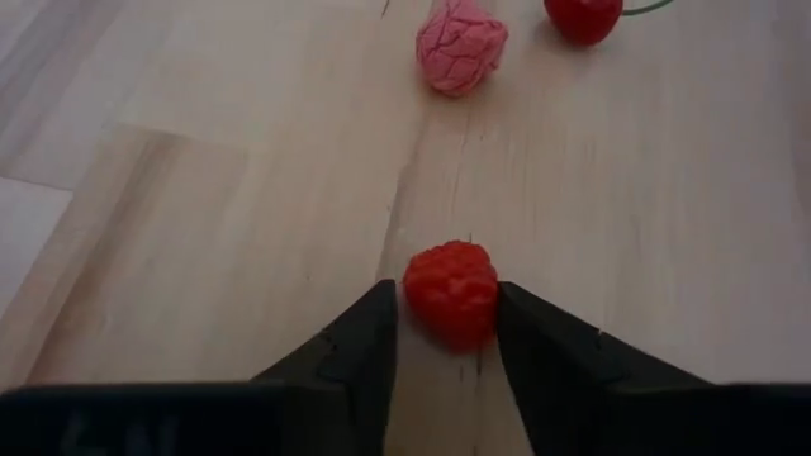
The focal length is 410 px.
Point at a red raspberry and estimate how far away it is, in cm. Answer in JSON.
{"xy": [451, 291], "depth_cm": 10.0}
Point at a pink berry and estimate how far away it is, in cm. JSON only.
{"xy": [461, 47], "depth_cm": 12.4}
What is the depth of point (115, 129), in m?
0.128
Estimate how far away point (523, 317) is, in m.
0.085
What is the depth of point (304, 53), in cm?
14.3
